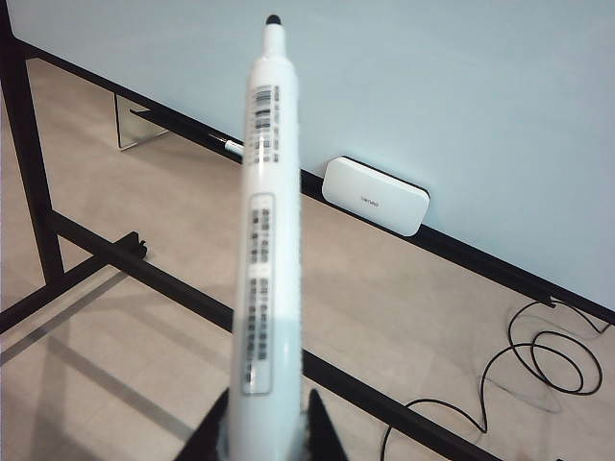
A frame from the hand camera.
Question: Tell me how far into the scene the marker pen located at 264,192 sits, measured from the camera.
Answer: ~10.0 centimeters

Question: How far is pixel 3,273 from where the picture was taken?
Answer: ~121.0 centimeters

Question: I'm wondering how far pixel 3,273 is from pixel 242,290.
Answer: ~140.1 centimeters

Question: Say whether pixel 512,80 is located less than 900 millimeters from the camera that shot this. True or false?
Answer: true

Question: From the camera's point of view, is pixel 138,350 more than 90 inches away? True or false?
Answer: false

